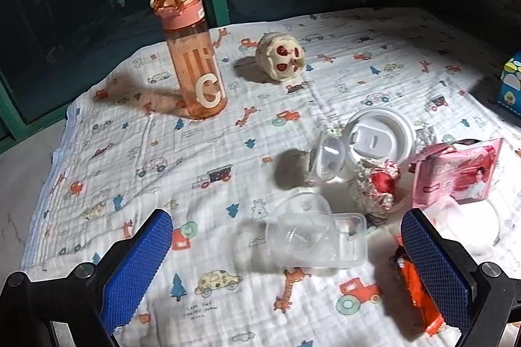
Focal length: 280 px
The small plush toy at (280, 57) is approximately 9.3 cm in width.
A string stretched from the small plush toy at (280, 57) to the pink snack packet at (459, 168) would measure 34.5 cm.
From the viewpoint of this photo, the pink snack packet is 25.3 cm away.
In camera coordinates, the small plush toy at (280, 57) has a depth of 48.5 cm.
